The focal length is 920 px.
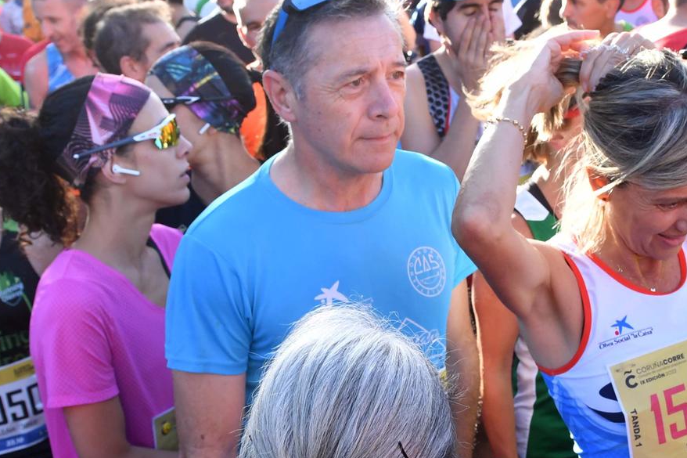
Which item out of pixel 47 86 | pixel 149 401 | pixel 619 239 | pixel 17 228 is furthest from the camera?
pixel 47 86

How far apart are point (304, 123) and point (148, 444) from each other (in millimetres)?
1027

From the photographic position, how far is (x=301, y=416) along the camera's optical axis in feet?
4.64

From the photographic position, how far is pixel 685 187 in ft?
6.45

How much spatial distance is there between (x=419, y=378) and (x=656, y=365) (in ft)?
2.93

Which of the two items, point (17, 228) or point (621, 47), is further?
point (17, 228)

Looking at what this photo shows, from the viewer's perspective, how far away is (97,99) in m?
2.74

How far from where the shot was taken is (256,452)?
1.50 meters

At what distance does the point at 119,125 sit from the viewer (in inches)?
106

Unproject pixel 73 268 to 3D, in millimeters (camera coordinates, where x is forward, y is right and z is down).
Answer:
(2576, -693, 109)

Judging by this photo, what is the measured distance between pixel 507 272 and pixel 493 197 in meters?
0.18

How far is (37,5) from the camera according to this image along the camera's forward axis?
642cm

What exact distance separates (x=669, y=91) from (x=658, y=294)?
494 millimetres

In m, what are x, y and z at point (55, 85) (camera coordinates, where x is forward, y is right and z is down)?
(6.35, -1.79, -0.90)

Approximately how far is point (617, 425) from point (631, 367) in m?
0.15

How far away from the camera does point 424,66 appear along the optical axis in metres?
4.35

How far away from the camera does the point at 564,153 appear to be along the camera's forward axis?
2564 mm

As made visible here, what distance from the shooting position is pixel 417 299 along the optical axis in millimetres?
2403

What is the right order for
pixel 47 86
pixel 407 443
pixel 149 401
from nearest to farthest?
pixel 407 443, pixel 149 401, pixel 47 86

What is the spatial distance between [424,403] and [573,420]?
0.90 m

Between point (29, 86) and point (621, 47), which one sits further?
point (29, 86)

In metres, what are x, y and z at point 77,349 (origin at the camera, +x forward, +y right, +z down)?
(2.49, -0.66, 0.31)
